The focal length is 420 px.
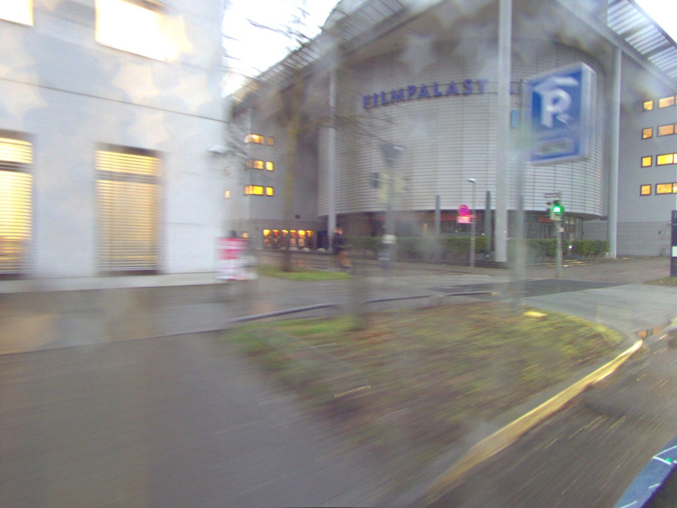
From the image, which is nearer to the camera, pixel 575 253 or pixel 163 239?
pixel 163 239

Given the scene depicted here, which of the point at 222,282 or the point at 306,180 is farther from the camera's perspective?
the point at 306,180

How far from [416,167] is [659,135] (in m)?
30.0

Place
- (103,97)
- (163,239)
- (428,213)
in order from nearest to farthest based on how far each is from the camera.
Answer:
(103,97) → (163,239) → (428,213)

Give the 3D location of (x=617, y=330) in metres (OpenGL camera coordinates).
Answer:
(4.55, -1.20, -6.97)

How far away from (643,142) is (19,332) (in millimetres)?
55818

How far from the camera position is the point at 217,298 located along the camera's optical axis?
8687mm

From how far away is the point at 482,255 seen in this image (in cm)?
2451

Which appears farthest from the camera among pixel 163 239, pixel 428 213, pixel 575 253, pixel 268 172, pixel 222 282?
pixel 268 172

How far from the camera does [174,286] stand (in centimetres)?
1028

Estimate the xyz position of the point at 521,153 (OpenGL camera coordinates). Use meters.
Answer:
(3.45, 1.82, -7.97)

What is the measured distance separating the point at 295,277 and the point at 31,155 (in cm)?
720

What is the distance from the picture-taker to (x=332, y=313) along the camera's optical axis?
23.3 ft

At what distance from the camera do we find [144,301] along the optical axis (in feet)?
26.3

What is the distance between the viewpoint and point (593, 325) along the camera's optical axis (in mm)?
7249

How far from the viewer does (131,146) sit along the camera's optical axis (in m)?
9.88

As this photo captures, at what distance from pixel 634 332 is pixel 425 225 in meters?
28.0

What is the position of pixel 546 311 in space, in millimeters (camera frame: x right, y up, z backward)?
(4055, -1080, -8277)

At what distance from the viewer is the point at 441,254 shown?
1055 inches

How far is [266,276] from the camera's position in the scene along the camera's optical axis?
13.3m

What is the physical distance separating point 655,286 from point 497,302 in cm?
929

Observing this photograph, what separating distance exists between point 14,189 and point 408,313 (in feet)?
27.3

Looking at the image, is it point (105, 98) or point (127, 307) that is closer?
point (105, 98)
